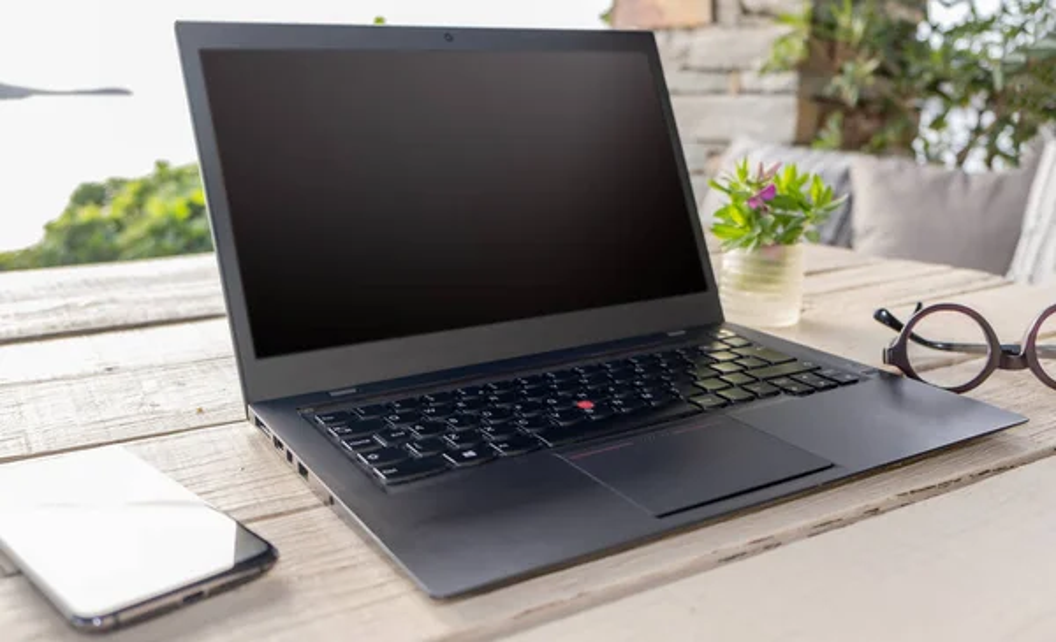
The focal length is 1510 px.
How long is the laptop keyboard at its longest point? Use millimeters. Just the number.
273
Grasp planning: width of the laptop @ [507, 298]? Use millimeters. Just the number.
312
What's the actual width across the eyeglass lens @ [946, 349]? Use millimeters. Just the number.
48
